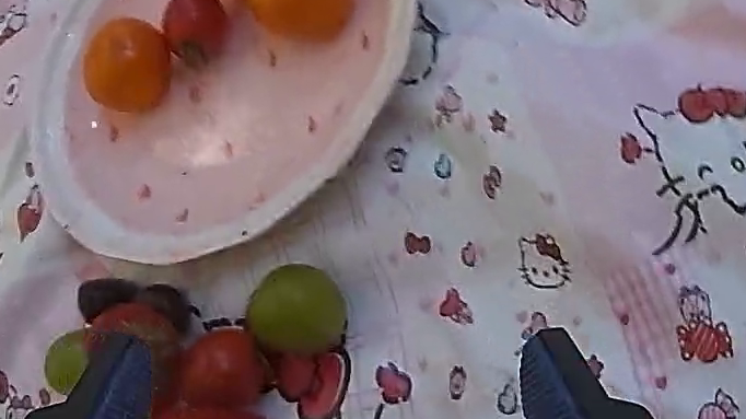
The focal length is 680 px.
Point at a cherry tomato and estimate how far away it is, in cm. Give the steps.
Location: (195, 22)
Edge pixels: (167, 42), (224, 4)
Size in pixels = sqrt((224 - 167)**2 + (42 - 4)**2) = 69 px
Physical size ~ 3.0 cm
Distance from the camera = focal length * physical size / size in pixels = 680 * 3.0 / 69 = 29.6 cm
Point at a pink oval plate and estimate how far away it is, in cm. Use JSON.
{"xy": [211, 197], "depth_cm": 27.4}
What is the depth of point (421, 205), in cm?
22.8
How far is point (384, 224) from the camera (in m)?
0.23
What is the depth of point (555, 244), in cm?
19.3
